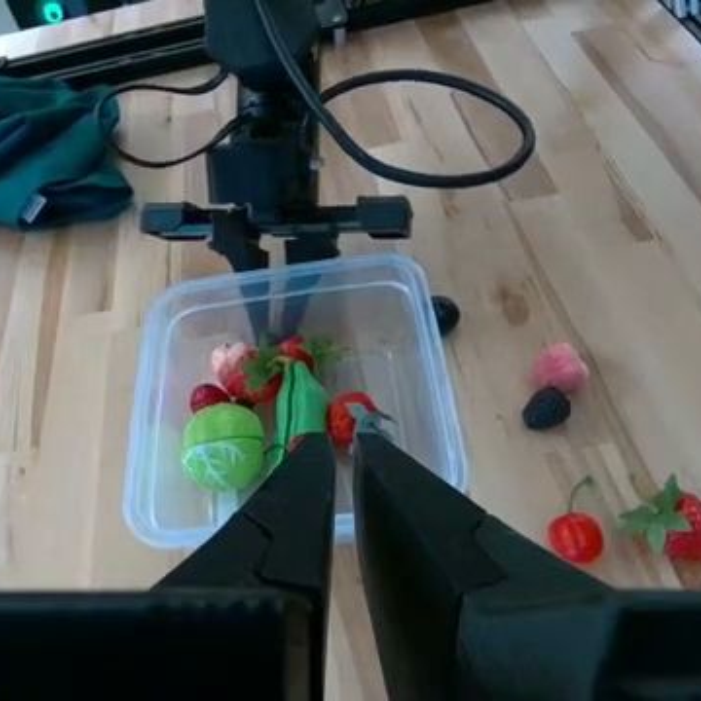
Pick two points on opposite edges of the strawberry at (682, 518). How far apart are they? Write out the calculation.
True span ≈ 3.3 cm
Edge pixels: (655, 551), (699, 499)
Span in the image = sqrt((699 - 655)^2 + (551 - 499)^2) = 68 px
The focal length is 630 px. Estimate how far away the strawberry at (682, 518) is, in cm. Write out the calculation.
Distance from the camera = focal length * true span / span in the image = 630 * 3.3 / 68 = 30.6 cm
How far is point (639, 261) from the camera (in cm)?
41.9
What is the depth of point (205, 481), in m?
0.36
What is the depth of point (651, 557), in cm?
31.4
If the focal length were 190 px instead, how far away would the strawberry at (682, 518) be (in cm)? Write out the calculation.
Distance from the camera = focal length * true span / span in the image = 190 * 3.3 / 68 = 9.2 cm
